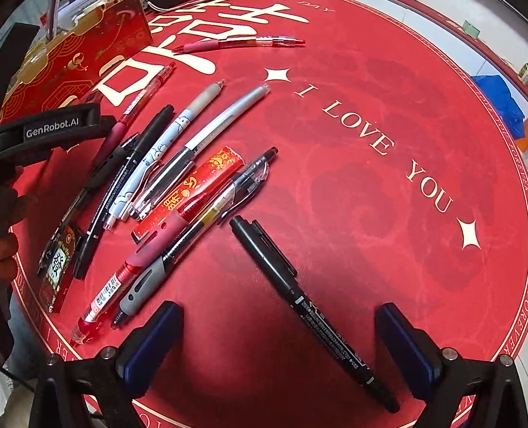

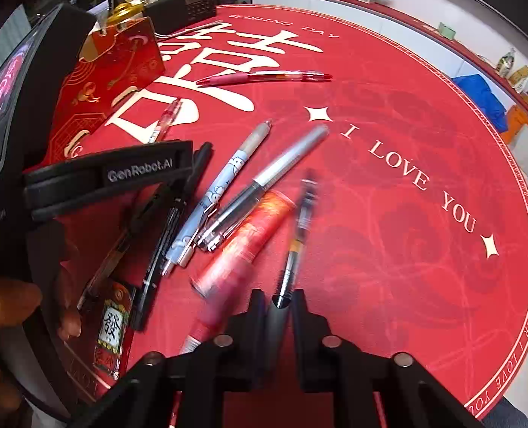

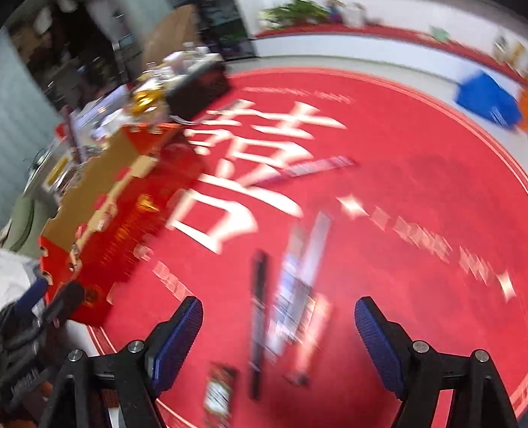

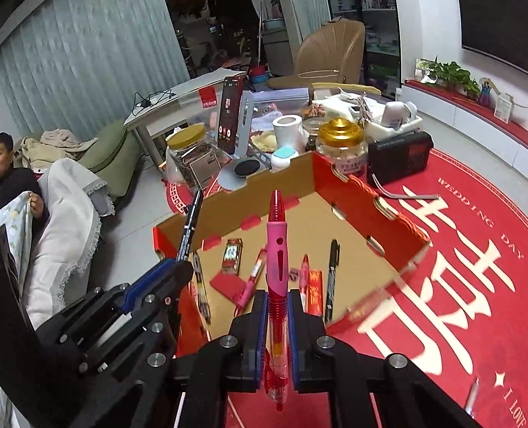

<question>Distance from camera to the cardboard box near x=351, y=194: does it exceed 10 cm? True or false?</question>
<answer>true</answer>
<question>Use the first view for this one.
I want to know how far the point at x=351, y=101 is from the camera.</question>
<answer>around 15.8 cm</answer>
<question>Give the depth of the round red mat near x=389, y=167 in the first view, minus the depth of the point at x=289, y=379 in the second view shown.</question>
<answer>3.1 cm</answer>
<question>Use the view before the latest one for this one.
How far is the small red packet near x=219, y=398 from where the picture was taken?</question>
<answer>around 15.7 cm</answer>
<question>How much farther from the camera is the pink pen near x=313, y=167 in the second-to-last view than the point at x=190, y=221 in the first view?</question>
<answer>16.1 cm</answer>
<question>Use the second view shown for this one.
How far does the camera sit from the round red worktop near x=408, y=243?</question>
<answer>around 13.5 cm</answer>
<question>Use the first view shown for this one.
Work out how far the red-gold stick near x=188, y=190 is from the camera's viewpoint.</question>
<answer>around 12.4 cm</answer>
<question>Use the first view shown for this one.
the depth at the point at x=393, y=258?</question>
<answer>around 11.4 cm</answer>
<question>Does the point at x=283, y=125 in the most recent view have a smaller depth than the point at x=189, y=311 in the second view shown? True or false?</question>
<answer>false</answer>
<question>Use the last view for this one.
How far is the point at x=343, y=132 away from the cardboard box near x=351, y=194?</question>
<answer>around 14.6 cm</answer>
